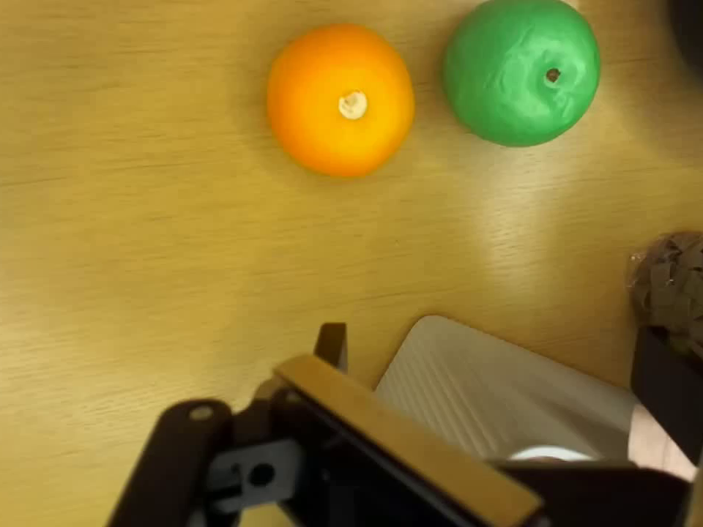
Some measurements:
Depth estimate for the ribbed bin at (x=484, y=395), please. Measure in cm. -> 28.3
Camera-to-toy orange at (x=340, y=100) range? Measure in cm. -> 26.2
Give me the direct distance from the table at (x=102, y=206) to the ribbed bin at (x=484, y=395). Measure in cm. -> 24.2
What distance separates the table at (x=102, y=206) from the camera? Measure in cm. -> 32.4
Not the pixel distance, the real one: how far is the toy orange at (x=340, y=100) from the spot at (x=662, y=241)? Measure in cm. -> 27.3
